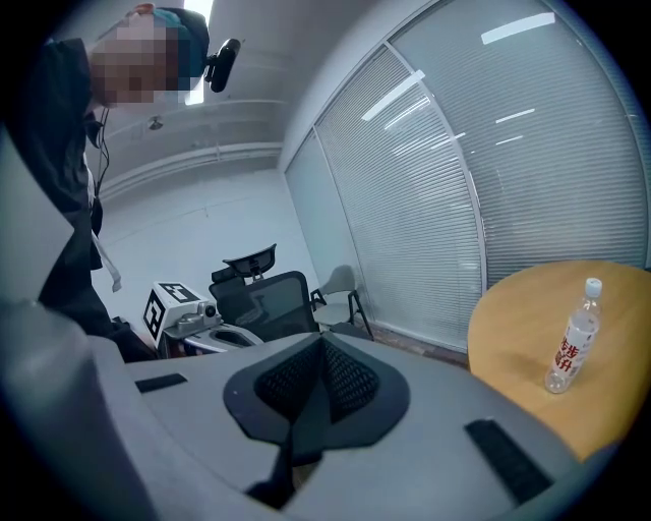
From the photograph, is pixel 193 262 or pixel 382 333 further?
pixel 193 262

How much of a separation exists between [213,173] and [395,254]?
114.45 inches

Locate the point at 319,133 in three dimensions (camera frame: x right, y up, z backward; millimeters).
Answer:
(-58, 1384, -1426)

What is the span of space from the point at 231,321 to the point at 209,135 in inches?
110.99

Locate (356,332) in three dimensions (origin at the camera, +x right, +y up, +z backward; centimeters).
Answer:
(12.4, -28.9, -56.9)

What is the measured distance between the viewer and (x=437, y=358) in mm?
923

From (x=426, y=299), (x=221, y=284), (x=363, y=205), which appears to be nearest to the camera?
(x=426, y=299)

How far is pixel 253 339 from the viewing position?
19.1cm

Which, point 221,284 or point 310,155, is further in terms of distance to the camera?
point 221,284

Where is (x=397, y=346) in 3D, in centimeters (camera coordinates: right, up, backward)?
(66.1, -80.2, -122.9)

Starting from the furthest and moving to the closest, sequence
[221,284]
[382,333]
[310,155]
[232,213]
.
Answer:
[232,213] → [221,284] → [310,155] → [382,333]

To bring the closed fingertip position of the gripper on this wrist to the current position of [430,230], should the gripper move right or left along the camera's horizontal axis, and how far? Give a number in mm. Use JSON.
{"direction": "right", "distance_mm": 714}

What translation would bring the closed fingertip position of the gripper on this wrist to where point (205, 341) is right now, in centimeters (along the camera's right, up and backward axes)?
(-13.7, -4.6, -3.9)

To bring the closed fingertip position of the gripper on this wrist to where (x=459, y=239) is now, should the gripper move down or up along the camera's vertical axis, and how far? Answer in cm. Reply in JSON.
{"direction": "up", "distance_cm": 17.2}

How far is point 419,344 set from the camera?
1143 millimetres

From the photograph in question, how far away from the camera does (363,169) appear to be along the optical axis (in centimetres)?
118.3

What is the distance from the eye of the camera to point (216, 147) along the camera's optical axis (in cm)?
162.5

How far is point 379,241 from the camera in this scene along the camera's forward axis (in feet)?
4.30

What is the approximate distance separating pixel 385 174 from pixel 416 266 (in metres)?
0.74

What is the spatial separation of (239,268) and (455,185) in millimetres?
1383

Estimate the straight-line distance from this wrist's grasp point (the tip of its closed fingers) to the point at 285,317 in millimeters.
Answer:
792

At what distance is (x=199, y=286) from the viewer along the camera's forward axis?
1.87m

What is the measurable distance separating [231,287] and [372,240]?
1.93 m

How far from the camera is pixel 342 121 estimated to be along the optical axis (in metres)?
1.14

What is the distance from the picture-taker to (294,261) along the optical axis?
2522 millimetres

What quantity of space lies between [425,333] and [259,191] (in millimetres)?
2925

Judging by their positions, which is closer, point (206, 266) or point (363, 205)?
point (363, 205)
